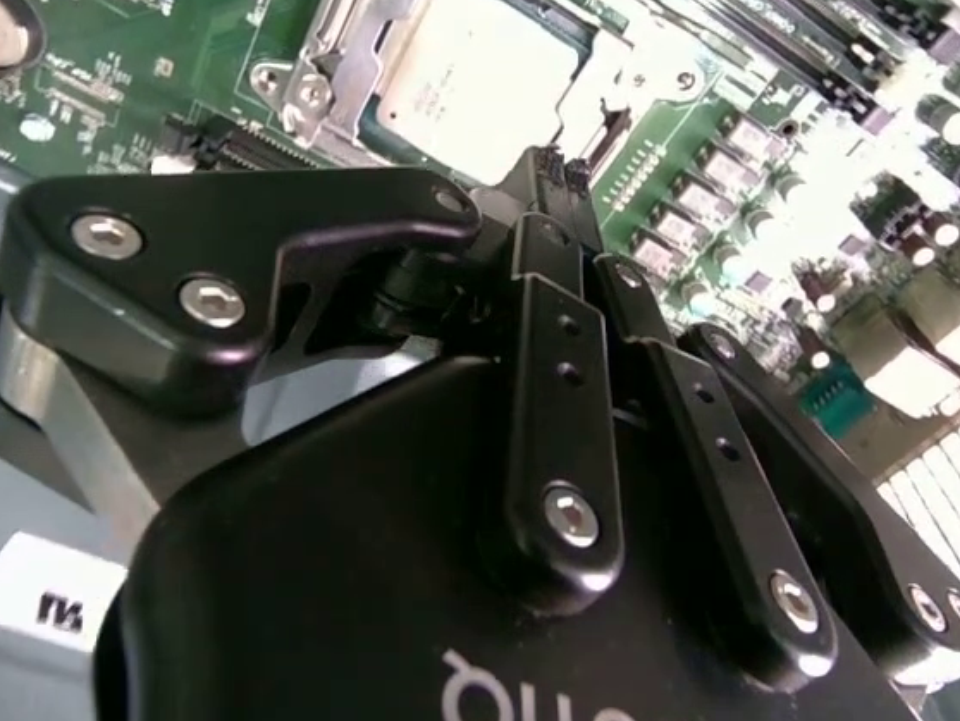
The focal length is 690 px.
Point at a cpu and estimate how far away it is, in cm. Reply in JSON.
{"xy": [480, 67], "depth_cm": 17.1}
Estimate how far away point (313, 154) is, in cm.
19.3
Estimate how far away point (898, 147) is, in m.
0.19
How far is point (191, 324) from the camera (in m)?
0.07
